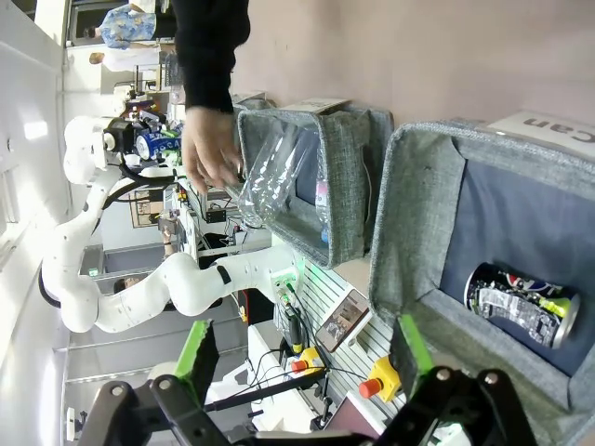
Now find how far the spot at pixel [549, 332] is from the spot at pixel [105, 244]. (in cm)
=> around 628.1 cm
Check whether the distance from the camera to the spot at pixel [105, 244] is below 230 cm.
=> nope
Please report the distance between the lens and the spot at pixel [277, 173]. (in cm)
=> around 60.6 cm
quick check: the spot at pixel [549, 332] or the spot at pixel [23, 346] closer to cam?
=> the spot at pixel [549, 332]
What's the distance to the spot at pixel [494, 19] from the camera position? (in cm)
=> around 25.1 cm
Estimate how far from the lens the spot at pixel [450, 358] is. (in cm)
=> around 30.7 cm
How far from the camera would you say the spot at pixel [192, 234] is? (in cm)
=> around 262.9 cm
